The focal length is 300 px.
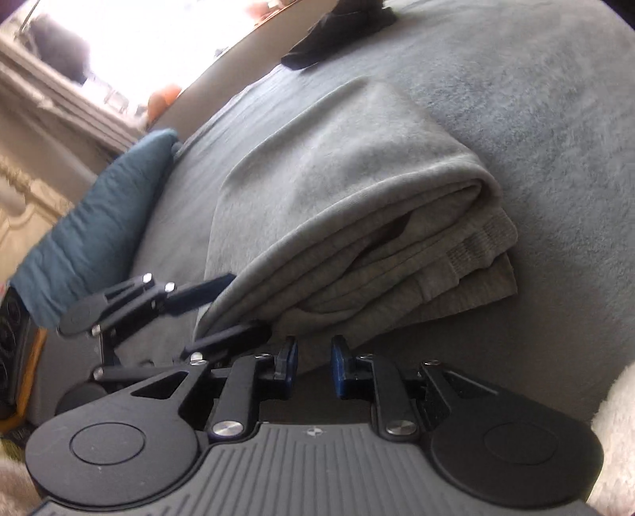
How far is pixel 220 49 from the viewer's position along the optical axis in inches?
61.66

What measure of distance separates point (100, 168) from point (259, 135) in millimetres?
1268

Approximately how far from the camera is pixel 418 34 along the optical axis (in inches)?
14.43

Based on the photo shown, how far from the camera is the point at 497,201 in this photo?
0.447 feet

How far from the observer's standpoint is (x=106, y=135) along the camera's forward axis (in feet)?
3.544

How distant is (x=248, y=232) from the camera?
227mm

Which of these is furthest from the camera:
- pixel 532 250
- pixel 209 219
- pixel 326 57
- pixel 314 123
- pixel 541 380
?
pixel 326 57

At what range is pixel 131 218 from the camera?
0.609m

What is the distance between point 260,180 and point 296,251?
158mm

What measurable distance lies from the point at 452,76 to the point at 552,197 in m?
0.214

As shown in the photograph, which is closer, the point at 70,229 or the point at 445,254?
the point at 445,254

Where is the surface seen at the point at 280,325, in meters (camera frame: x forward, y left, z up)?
(0.174, 0.022, -0.032)

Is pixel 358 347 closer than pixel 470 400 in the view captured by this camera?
No

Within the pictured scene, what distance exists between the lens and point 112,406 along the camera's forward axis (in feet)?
0.181

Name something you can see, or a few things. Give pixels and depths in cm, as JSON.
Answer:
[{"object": "teal pillow", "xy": [91, 230], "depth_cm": 53.8}]

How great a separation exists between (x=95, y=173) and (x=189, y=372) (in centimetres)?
167.5

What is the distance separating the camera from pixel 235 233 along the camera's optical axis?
240 mm

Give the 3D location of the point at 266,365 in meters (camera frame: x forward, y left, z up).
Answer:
(0.095, 0.017, -0.032)
